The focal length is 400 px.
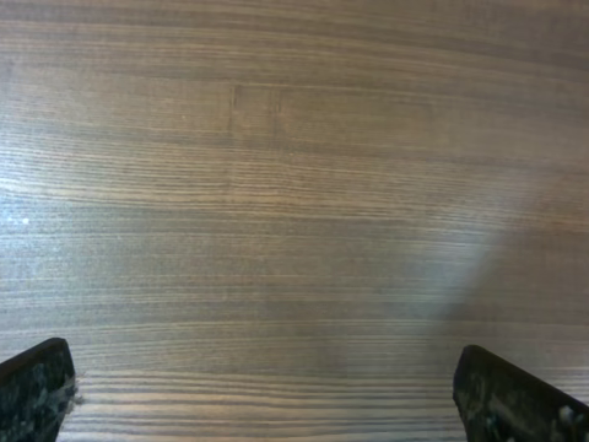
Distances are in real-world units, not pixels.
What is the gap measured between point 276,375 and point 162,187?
166mm

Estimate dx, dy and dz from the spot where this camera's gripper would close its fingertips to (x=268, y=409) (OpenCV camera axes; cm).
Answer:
(-1.3, 10.7, 20.1)

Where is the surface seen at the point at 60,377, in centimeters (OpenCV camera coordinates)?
(-5.3, 3.5, 8.6)

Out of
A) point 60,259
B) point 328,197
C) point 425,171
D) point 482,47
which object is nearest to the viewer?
point 60,259

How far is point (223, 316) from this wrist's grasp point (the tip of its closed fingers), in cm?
20.9

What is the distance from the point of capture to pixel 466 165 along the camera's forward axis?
353 mm

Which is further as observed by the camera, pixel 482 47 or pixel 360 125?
pixel 482 47

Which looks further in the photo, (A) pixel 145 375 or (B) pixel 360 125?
(B) pixel 360 125

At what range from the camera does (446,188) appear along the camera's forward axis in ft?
1.135

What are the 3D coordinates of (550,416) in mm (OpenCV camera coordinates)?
(42, 33, 68)

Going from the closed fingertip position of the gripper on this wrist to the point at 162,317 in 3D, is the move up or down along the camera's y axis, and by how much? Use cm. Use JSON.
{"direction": "down", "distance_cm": 3.7}

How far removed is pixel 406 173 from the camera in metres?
0.339

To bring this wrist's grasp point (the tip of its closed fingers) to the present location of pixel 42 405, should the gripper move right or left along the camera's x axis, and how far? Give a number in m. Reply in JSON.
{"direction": "left", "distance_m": 0.046}

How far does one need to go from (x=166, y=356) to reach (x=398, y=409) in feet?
0.609

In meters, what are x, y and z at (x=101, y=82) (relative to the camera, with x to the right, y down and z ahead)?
(-0.147, -0.105, 0.291)

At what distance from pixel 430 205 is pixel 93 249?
0.268m

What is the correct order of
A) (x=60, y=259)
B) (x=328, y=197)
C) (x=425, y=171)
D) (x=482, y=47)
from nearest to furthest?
(x=60, y=259) → (x=328, y=197) → (x=425, y=171) → (x=482, y=47)

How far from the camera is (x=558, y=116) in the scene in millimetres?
379

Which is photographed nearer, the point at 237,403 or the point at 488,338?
the point at 237,403

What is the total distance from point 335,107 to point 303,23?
0.075 metres

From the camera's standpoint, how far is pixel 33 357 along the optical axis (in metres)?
0.077

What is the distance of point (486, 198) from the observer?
354 mm

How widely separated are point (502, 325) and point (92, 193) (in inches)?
13.69

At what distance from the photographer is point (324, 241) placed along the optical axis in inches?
12.52

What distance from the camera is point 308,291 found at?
1.022ft

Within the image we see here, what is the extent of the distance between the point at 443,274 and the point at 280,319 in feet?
0.467

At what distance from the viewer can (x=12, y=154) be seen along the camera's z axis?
0.896ft
